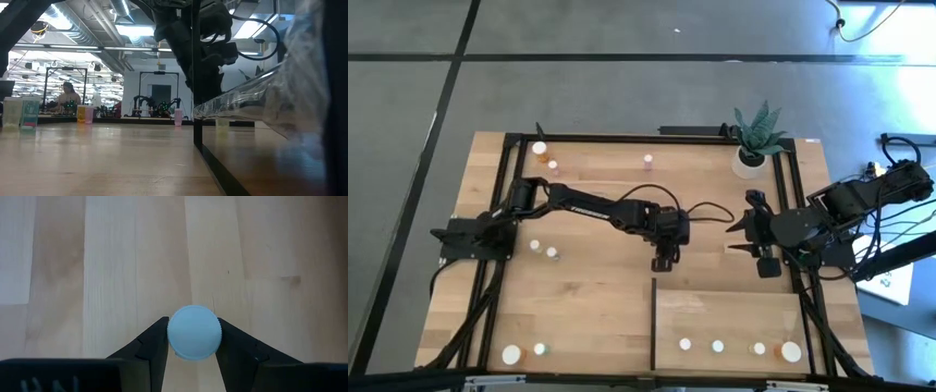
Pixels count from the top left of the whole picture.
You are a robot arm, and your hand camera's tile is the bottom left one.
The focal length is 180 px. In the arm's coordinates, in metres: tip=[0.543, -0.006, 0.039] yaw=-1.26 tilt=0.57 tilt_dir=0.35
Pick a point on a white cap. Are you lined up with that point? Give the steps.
White cap: pixel (194, 331)
Spot straight below the gripper: (191, 326)
Gap right in the image ≈ 0.001 m
Gap up in the image ≈ -0.004 m
Image right, in the arm's axes = (cos(yaw), sin(yaw)) = (cos(-1.26), sin(-1.26)) = (0.306, -0.952)
Image up, in the arm's axes = (-sin(yaw), cos(yaw)) = (0.952, 0.306)
Move = gap right × image right + gap up × image up = 0.001 × (0.306, -0.952) + (-0.004) × (0.952, 0.306) = (-0.004, -0.002) m
Goal = tip + move = (0.543, -0.006) + (-0.004, -0.002) = (0.539, -0.008) m
Distance to move = √((-0.004)² + (-0.002)²) = 0.004 m
Lined up (within 0.02 m)? 0.004 < 0.02, so yes
